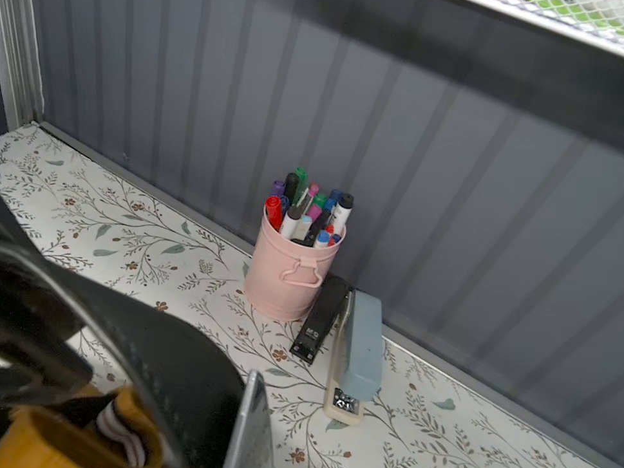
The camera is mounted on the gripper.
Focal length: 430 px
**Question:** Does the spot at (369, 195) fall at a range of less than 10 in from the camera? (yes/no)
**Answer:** no

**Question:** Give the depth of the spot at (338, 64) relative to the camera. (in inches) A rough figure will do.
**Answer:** 19 in

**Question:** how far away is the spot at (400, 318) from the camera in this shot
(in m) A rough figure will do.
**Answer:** 0.59 m

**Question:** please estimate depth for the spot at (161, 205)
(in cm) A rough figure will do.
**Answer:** 62 cm

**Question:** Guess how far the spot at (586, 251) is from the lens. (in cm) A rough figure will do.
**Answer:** 47 cm

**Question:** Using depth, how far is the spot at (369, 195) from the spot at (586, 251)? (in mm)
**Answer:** 208 mm

